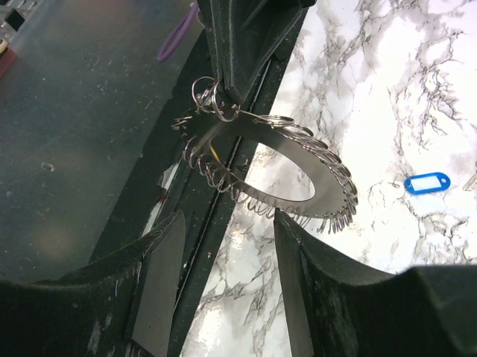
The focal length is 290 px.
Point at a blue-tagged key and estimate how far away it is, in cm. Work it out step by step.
Location: (426, 182)
Endpoints: (405, 187), (450, 179)
Apparent size = √((450 - 405)² + (187 - 179)²) = 46 px
Real size ≈ 5.0 cm
Distance = focal length × real size / apparent size = 290 × 5.0 / 46 = 31.5 cm
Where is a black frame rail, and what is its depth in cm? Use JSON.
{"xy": [216, 245], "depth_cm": 34.5}
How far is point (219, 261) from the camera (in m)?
0.335
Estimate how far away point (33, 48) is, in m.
0.540
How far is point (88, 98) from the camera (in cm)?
46.6
